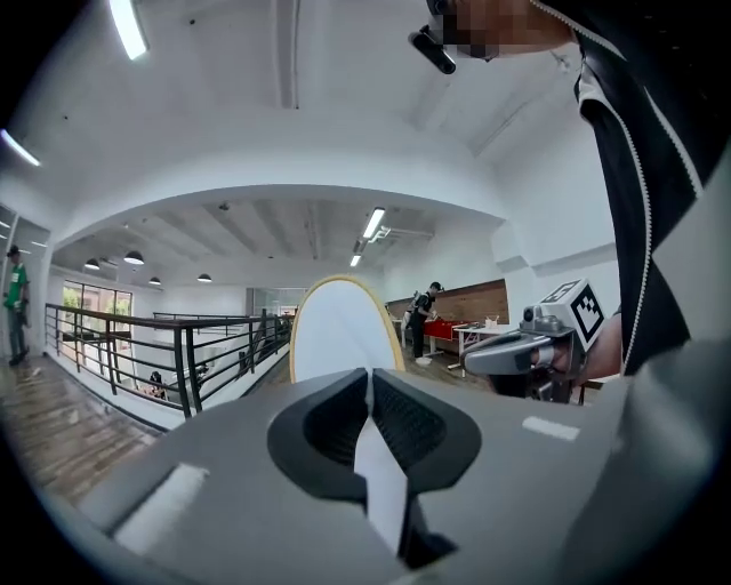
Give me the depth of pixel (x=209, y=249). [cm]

~466.6cm.

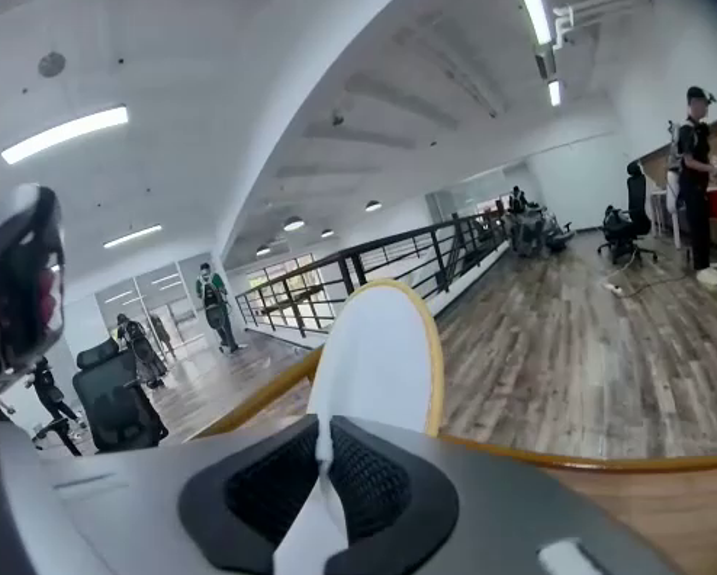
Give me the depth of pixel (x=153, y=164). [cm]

~246.2cm.

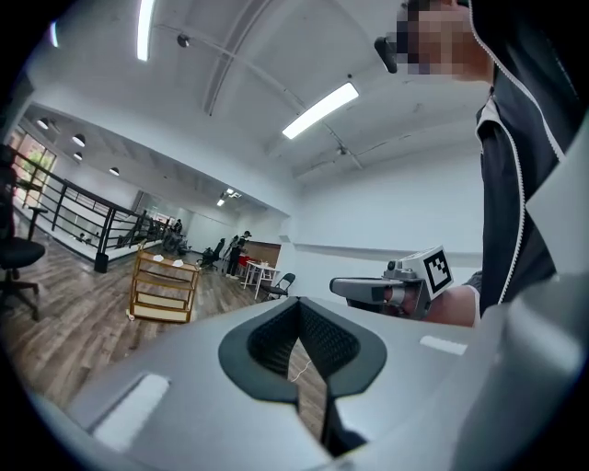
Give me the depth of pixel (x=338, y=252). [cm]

~249.5cm.

